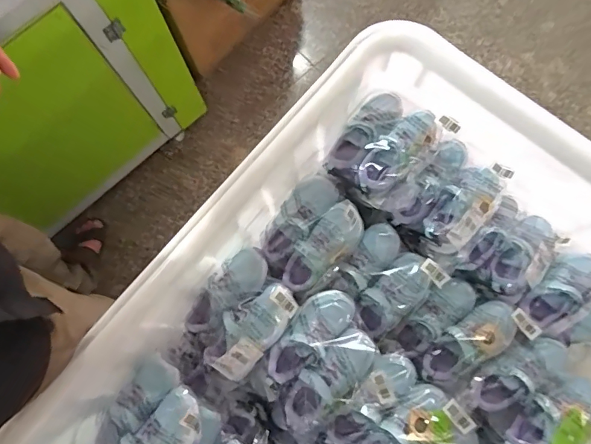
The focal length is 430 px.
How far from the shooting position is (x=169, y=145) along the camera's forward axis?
138.6cm

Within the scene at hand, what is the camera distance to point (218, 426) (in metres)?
0.733

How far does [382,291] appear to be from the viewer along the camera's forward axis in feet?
2.447

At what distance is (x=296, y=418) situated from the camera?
717 mm

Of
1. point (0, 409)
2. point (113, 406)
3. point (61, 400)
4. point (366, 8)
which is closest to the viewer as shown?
point (0, 409)

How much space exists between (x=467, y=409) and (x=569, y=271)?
303 millimetres

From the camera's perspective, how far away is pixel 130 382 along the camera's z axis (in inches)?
28.64

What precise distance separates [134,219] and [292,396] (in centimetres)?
83.8

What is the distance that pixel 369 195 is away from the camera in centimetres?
77.9

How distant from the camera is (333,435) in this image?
728mm

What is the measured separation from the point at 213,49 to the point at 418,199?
0.872 meters

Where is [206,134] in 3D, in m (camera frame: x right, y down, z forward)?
(-0.283, -0.279, 1.382)

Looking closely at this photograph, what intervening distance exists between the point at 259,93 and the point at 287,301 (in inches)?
34.88

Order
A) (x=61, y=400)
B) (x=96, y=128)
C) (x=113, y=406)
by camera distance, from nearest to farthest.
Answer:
(x=61, y=400) → (x=113, y=406) → (x=96, y=128)

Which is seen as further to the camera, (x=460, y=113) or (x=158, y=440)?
(x=460, y=113)

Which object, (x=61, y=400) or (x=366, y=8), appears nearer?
(x=61, y=400)

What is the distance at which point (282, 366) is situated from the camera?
0.732m

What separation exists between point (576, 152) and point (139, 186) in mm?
1150

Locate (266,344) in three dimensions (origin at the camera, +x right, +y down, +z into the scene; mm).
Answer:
(-49, 204, 725)

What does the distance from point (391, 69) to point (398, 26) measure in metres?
0.086

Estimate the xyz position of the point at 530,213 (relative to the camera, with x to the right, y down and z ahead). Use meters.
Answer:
(0.452, -0.016, 0.832)

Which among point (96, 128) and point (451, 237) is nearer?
point (451, 237)

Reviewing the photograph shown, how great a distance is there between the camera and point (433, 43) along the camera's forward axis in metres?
0.717
